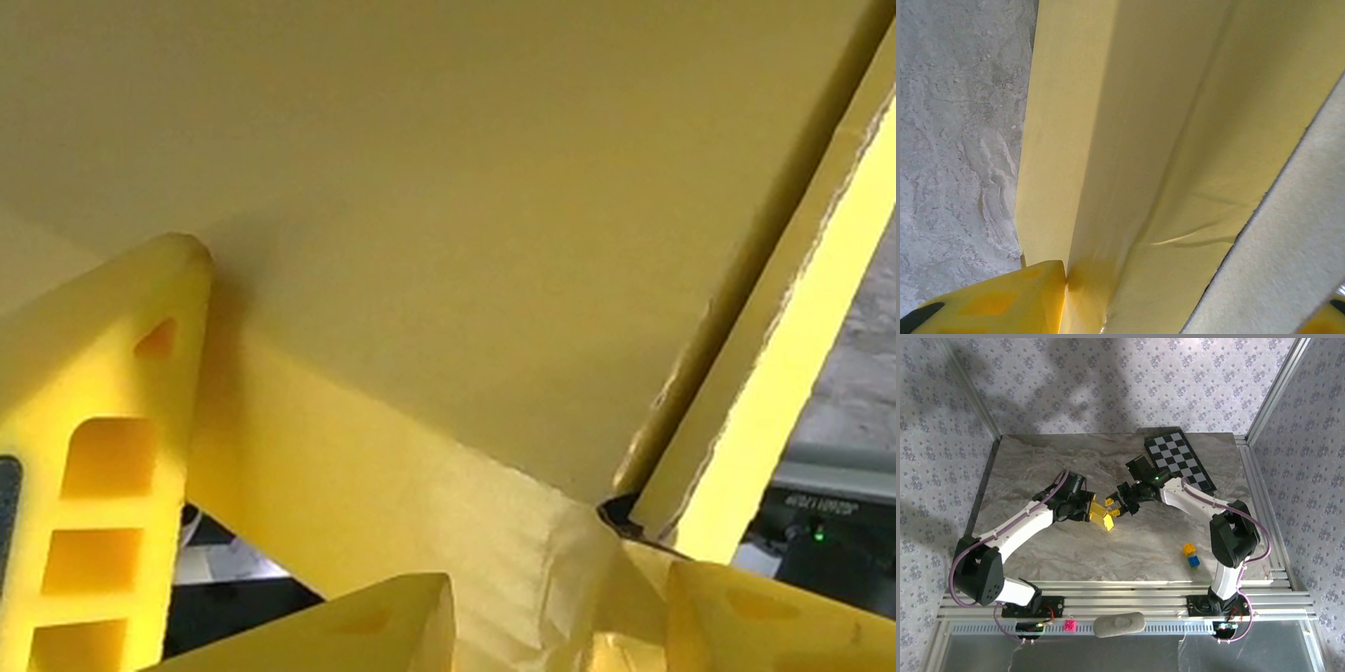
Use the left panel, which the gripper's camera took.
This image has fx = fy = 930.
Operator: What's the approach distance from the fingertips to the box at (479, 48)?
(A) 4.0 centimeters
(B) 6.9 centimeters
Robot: (B)
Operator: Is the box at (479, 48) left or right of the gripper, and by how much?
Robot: Left 1.2 centimeters.
